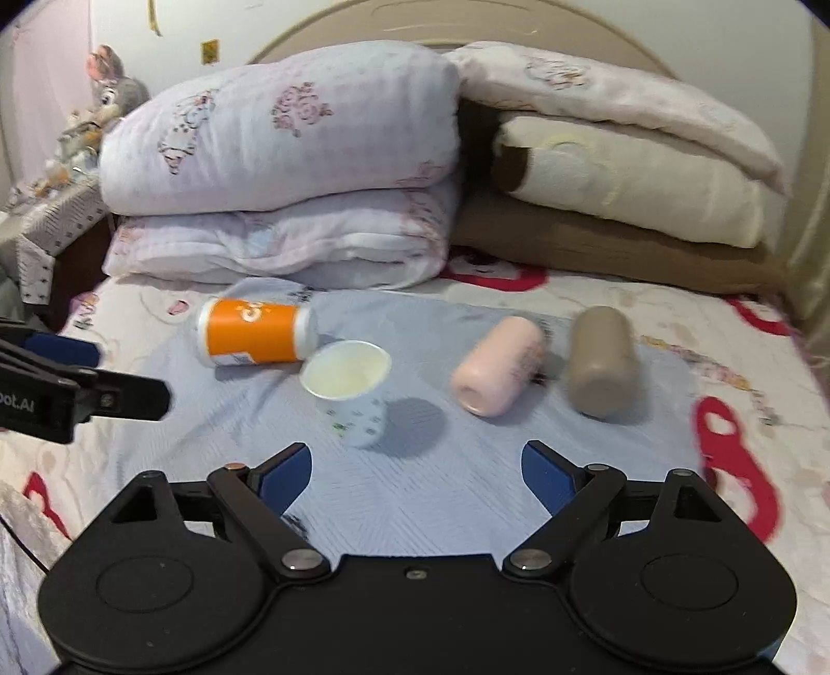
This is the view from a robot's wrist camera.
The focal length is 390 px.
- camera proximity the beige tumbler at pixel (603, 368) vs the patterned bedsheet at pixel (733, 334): beige tumbler
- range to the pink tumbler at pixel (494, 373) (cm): 35
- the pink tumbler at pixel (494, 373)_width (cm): 6
